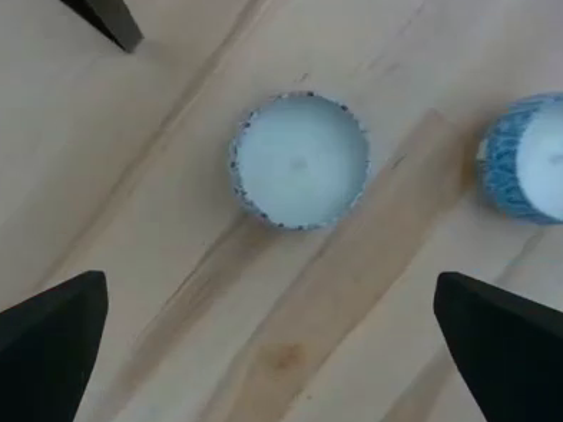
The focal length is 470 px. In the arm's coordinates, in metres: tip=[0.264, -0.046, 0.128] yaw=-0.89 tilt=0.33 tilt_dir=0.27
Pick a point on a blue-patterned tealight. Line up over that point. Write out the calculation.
Blue-patterned tealight: at (557, 157)
Where the gripper would land: (220, 237)
Offset right in the picture ~ 0.151 m
Offset up in the picture ~ 0.037 m
Picture right, in the arm's axes = (cos(yaw), sin(yaw)) = (cos(-0.89), sin(-0.89)) = (0.629, -0.777)
Picture up, in the arm's axes = (-sin(yaw), cos(yaw)) = (0.777, 0.629)
Move = offset right * picture right + offset up * picture up = 0.151 * (0.629, -0.777) + 0.037 * (0.777, 0.629) = (0.124, -0.094) m
Target = tip + move = (0.264, -0.046) + (0.124, -0.094) = (0.388, -0.140) m
Length of the move = sqrt(0.124**2 + (-0.094)**2) = 0.156 m
Lined up to begin with (within 0.02 m)? 0.156 >= 0.02, so no
